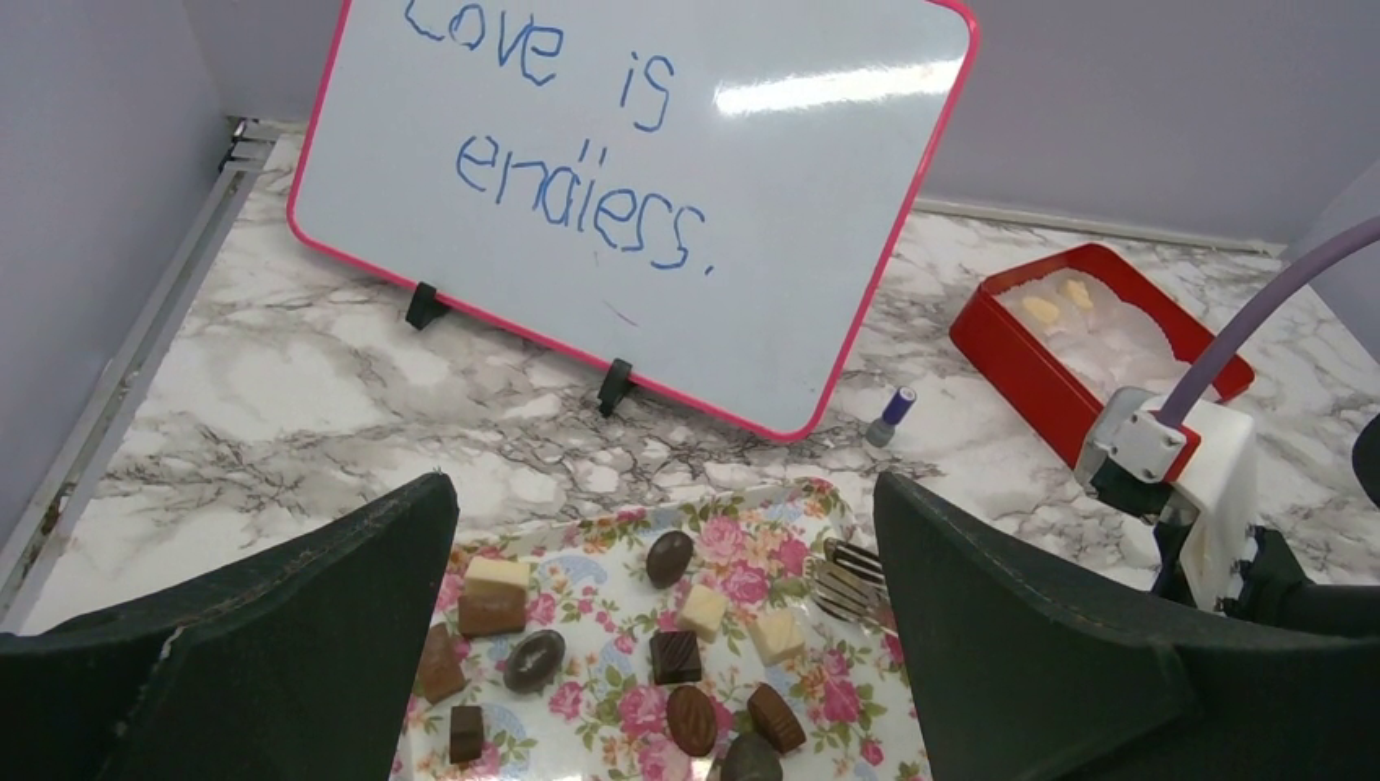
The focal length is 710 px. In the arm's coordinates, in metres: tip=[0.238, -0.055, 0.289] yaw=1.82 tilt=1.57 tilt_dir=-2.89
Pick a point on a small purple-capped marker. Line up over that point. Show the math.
Small purple-capped marker: at (887, 415)
Where the gripper would land: (579, 778)
Gap right in the image ≈ 0.198 m
Gap up in the image ≈ 0.238 m
Image right, in the arm's axes = (cos(yaw), sin(yaw)) = (cos(1.82), sin(1.82)) = (-0.247, 0.969)
Image up, in the arm's axes = (-sin(yaw), cos(yaw)) = (-0.969, -0.247)
Move = gap right × image right + gap up × image up = 0.198 × (-0.247, 0.969) + 0.238 × (-0.969, -0.247) = (-0.280, 0.133) m
Goal = tip + move = (0.238, -0.055) + (-0.280, 0.133) = (-0.042, 0.078) m
Distance to move = √((-0.280)² + 0.133²) = 0.310 m
Already lined up (within 0.02 m)? 0.310 ≥ 0.02, so no
